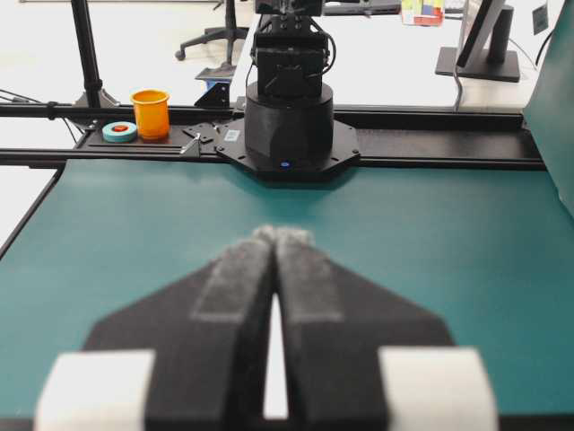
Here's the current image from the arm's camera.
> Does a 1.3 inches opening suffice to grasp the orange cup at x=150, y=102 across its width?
nope
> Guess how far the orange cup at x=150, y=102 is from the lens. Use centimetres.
85.2
